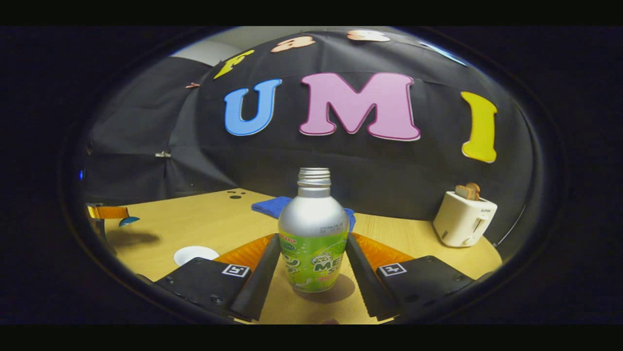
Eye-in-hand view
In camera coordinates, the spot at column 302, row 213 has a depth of 0.112 m.
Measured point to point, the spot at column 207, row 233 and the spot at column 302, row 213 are 0.309 m apart.
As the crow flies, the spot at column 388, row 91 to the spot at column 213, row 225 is 0.667 m.
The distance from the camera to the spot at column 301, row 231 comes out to 0.107 m.
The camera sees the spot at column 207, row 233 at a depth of 0.266 m.
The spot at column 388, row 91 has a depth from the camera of 0.296 m.
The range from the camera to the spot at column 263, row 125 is 0.467 m.
